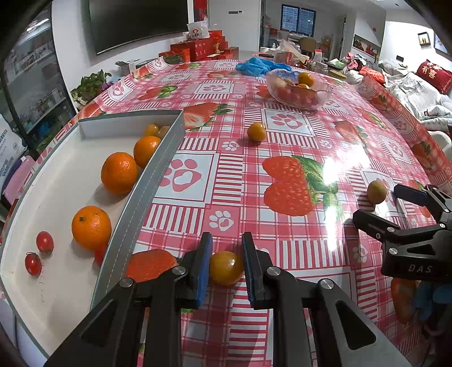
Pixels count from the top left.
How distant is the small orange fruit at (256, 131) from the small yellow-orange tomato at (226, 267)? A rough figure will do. ~15 cm
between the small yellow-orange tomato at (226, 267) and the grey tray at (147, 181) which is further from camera The grey tray
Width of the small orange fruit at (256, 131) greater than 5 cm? Nope
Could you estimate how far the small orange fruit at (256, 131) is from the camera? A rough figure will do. ~19 cm
